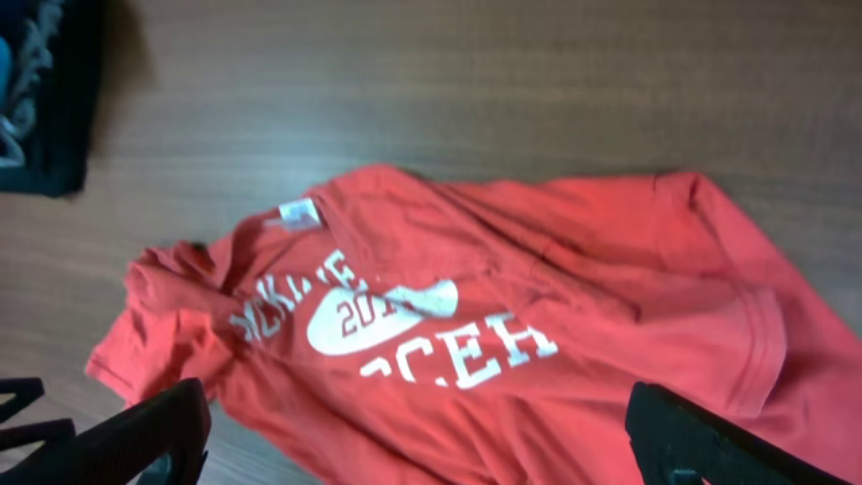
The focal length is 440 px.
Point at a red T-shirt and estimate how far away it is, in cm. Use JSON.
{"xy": [426, 336], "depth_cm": 33.2}
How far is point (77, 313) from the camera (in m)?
0.471
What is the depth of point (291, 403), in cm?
37.8
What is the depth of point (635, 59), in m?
0.308
